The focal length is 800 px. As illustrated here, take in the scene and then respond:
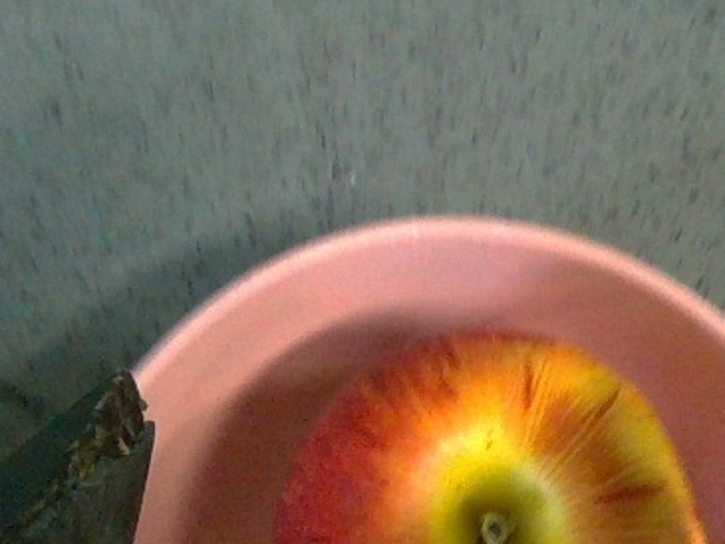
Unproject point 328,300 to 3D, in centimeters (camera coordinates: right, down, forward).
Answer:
(-0.6, 0.5, 14.5)

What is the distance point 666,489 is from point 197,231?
0.433 ft

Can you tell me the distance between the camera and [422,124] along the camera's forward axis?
0.217 m

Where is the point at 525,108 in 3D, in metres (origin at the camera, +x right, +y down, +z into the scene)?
(0.046, -0.046, 0.219)

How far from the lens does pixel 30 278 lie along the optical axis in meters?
0.202

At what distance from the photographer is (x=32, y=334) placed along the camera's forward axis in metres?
0.196

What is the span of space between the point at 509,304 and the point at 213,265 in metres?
0.084

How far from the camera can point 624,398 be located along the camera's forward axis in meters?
0.122

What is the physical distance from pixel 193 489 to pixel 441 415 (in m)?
0.049

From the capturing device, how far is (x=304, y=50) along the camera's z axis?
8.91 inches

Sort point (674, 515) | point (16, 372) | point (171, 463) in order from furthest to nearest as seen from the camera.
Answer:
point (16, 372) → point (171, 463) → point (674, 515)

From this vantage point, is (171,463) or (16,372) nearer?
(171,463)

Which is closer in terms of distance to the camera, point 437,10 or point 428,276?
point 428,276

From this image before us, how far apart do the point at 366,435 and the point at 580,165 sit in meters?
0.120

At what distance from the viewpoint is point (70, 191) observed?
21.1cm

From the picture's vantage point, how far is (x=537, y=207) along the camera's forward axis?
20.8 cm

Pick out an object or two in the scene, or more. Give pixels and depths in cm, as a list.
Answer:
- apple [491, 521]: 11.5 cm

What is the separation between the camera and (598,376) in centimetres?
12.4
